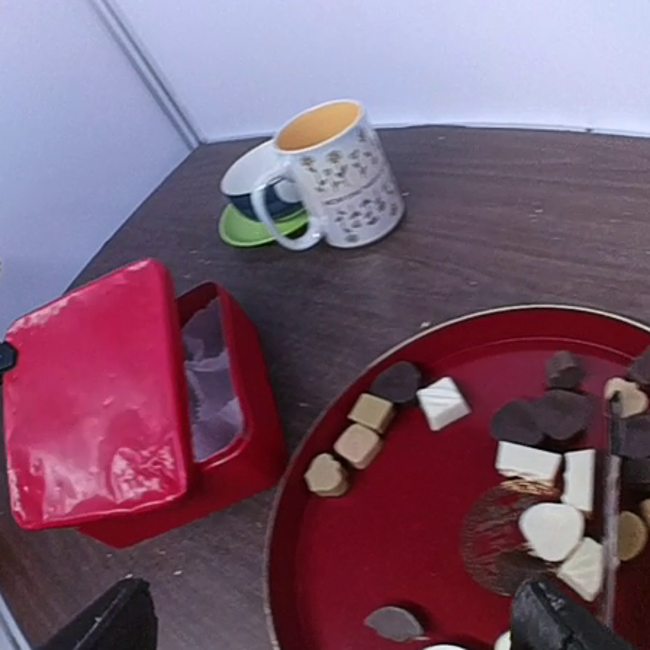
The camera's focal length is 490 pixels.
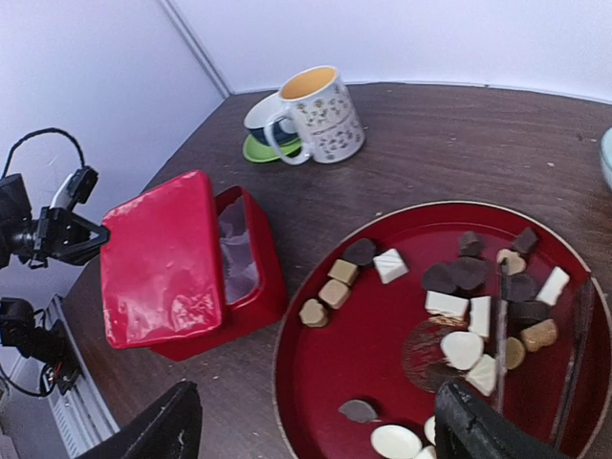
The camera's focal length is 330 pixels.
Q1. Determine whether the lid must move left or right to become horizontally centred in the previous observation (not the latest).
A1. Right.

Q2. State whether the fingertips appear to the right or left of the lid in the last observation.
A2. Right.

